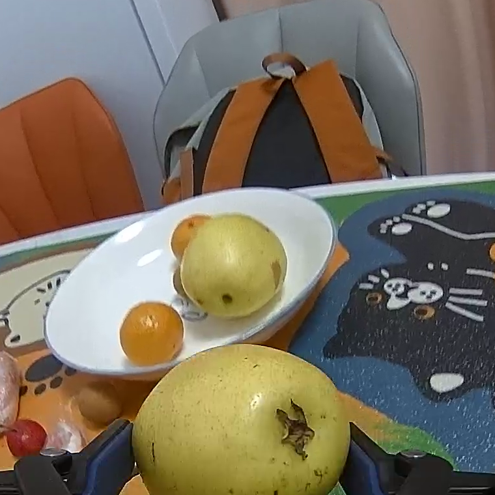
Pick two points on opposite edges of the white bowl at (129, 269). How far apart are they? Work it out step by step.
Real span ≈ 20.5 cm
Edge pixels: (45, 332), (335, 232)
Span in pixels = √((335 - 45)² + (332 - 232)²) = 307 px
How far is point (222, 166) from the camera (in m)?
0.704
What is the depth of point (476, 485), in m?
0.084
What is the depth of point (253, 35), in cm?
78.2
